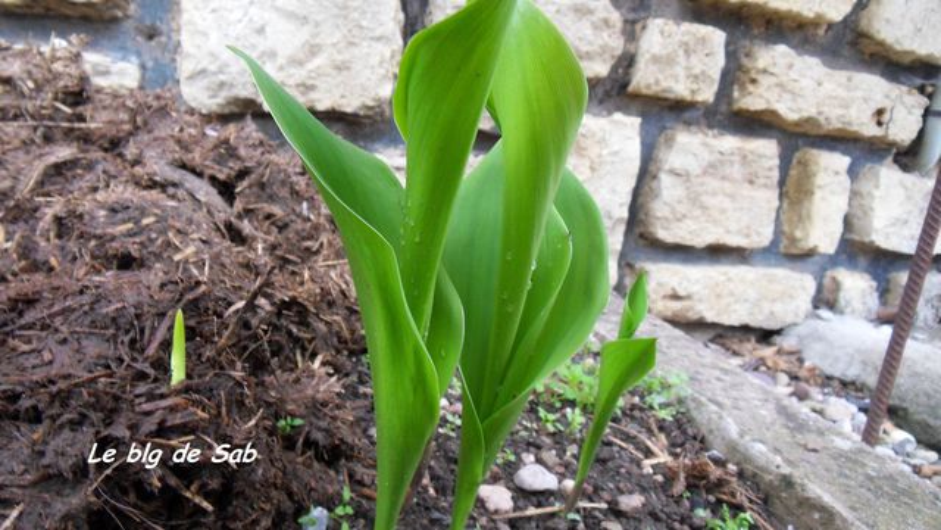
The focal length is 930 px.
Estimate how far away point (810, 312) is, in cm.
116.3
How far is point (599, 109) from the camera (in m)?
0.97
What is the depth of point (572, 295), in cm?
44.5
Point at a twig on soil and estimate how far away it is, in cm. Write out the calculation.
Pixel: (549, 511)
Opposite edges: (490, 517), (606, 504)
Span in pixels = √((606 - 490)² + (517 - 504)²) = 117 px
Physical span ≈ 6.7 cm
Distance from the camera = focal length · physical span / span in pixels = 930 · 6.7 / 117 = 53.3 cm
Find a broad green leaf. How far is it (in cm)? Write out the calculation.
Pixel: (571, 295)
Opposite edges: (527, 392), (594, 203)
Span in pixels = √((594 - 527)² + (392 - 203)²) = 201 px
Physical span ≈ 9.5 cm
Distance from the camera = focal length · physical span / span in pixels = 930 · 9.5 / 201 = 44.0 cm
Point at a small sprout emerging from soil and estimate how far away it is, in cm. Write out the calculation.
Pixel: (615, 380)
Opposite edges: (568, 510), (644, 277)
Span in pixels = √((644 - 568)² + (510 - 277)²) = 245 px
Physical span ≈ 12.1 cm
Distance from the camera = focal length · physical span / span in pixels = 930 · 12.1 / 245 = 45.9 cm
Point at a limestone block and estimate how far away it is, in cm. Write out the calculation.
Pixel: (824, 97)
Opposite edges: (735, 77), (921, 122)
Span in pixels = √((921 - 735)² + (122 - 77)²) = 191 px
Physical span ≈ 21.3 cm
Distance from the camera = focal length · physical span / span in pixels = 930 · 21.3 / 191 = 103.7 cm
